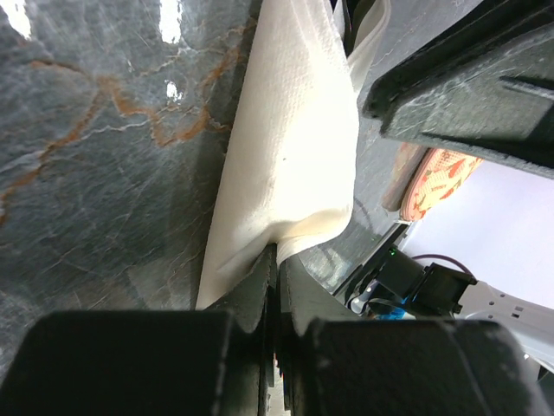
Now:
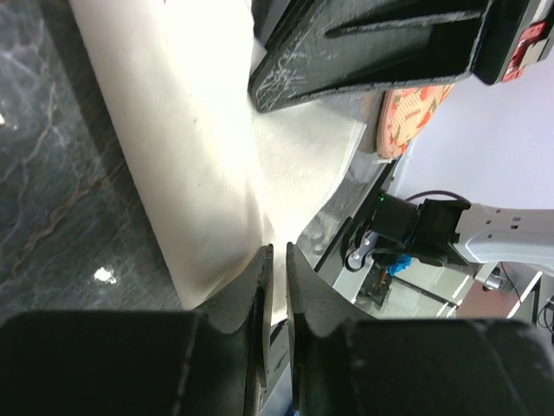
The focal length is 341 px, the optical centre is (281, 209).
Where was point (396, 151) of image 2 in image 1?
[417, 215]
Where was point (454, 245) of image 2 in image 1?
[454, 315]
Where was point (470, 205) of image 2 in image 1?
[476, 282]
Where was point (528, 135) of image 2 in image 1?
[539, 226]
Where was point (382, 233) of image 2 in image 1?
[383, 283]
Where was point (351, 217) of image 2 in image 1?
[363, 264]
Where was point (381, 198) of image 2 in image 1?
[392, 253]
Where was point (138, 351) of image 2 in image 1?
on the gripper
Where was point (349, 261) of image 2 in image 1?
[351, 304]
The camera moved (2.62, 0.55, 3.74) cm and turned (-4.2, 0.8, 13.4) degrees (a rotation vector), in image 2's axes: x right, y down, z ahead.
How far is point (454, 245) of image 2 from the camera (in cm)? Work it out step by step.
Same point in image 1: (454, 315)
Lens distortion: small
With the camera's turn undone = (454, 315) rotated by (4.2, -0.8, -13.4) degrees = (462, 247)
Shift in x = 462 - 454 = 8 px, too small to triangulate
Depth: about 42.0 cm
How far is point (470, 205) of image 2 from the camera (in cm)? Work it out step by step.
Same point in image 1: (476, 282)
Lens distortion: small
With the camera's turn undone = (476, 282) rotated by (4.2, -0.8, -13.4) degrees = (477, 210)
Shift in x = 477 - 470 = 7 px, too small to triangulate
Depth: about 43.1 cm
